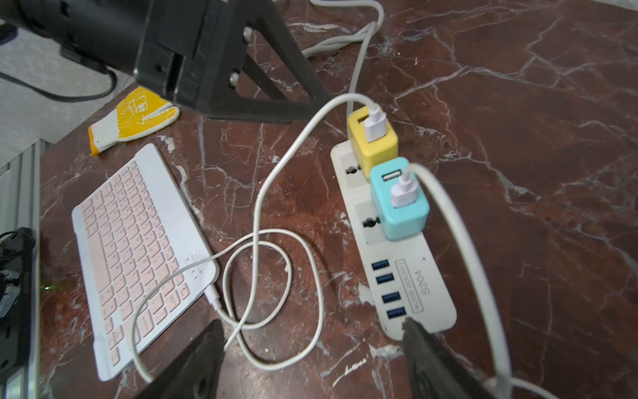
1. Hey, quick one: is the teal charger @ (402, 220) or the yellow plug adapter @ (377, 151) farther from the gripper's fingertips?
yellow plug adapter
2. Which of the yellow glove @ (143, 112) and the power strip @ (408, 288) is the more distant one from the gripper's fingertips?
yellow glove
